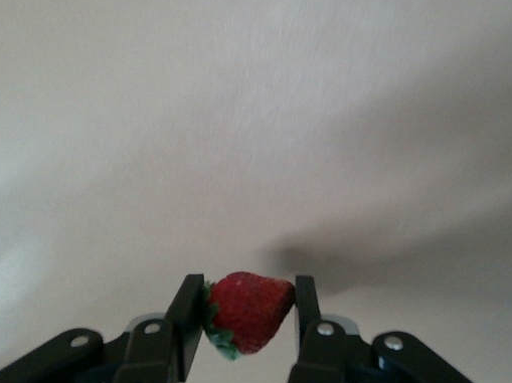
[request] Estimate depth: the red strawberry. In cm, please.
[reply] 13.6 centimeters
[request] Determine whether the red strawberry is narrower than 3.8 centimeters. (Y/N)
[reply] Y
